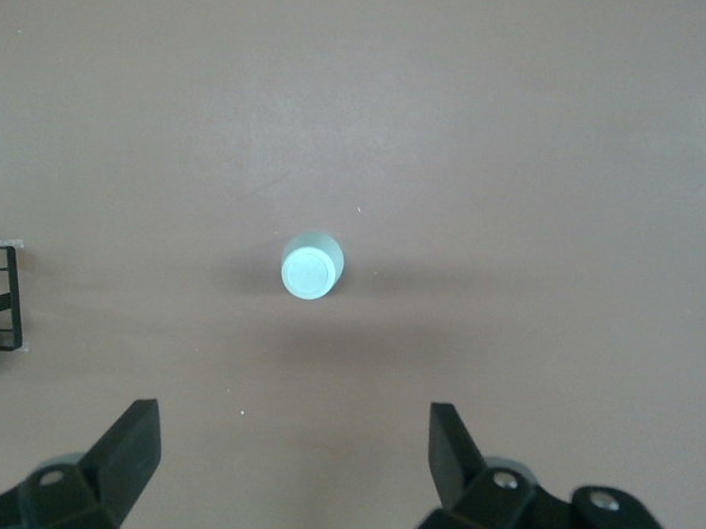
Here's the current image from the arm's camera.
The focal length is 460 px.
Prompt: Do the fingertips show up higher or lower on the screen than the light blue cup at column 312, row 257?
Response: In the image, the fingertips appear lower than the light blue cup at column 312, row 257.

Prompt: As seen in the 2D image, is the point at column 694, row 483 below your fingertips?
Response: Yes.

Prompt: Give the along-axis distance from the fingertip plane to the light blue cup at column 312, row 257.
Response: Still 311 millimetres.

